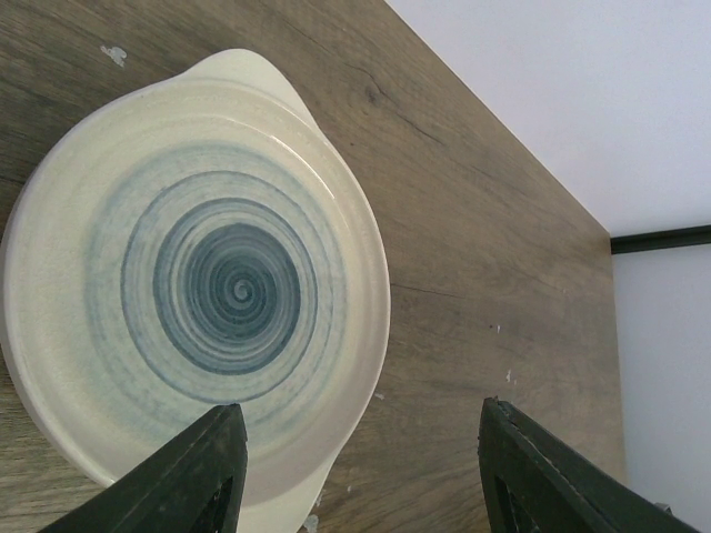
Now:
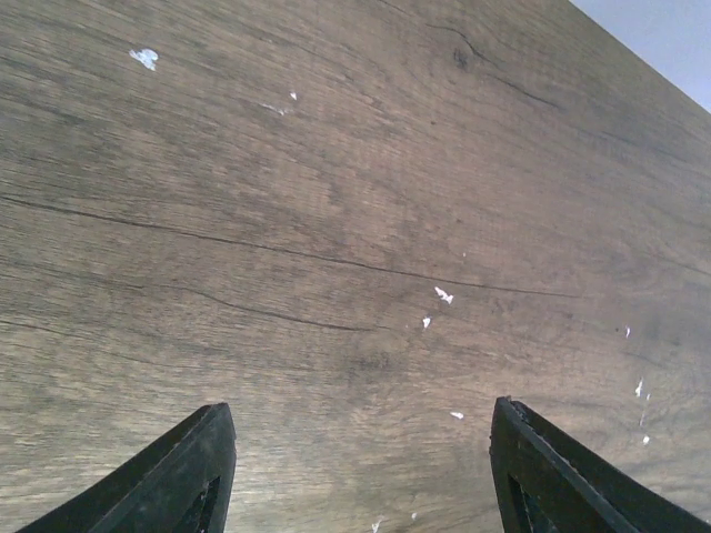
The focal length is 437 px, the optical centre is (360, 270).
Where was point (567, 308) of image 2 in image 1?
[455, 306]
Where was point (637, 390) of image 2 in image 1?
[507, 377]
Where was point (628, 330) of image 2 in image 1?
[498, 327]
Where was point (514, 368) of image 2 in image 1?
[420, 356]
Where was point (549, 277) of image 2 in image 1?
[441, 280]
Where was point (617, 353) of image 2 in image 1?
[492, 346]
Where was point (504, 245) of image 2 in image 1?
[408, 251]
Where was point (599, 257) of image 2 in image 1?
[475, 266]
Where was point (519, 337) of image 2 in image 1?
[422, 329]
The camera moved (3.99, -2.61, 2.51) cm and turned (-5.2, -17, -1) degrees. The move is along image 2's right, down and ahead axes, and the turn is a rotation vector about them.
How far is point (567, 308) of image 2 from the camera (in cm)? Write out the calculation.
In image 1: (455, 306)
Lens distortion: small
Without the rotation = (455, 306) rotated by (5.2, 17, 1) degrees = (604, 271)
Disparity in x = 604 − 567 = 37 px
Pixels from centre = 604 − 360 = 244 px
Depth = (focal length × move right − pixels from centre × move ahead) ÷ disparity = (437 × 3.99 − 244 × 2.51) ÷ 37 = (1743.63 − 612.44) ÷ 37 = 1131.19 ÷ 37 = 30.6 cm
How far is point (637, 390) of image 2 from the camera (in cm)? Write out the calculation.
In image 1: (507, 377)
Lens distortion: small
Without the rotation = (507, 377) rotated by (5.2, 17, 1) degrees = (666, 353)
Disparity in y = 353 − 390 = -37 px
Pixels from centre = 353 − 270 = 83 px
Depth = (focal length × move down − pixels from centre × move ahead) ÷ disparity = (437 × (-2.61) − 83 × 2.51) ÷ (-37) = (-1140.57 − 208.33) ÷ (-37) = -1348.9 ÷ (-37) = 36.5 cm
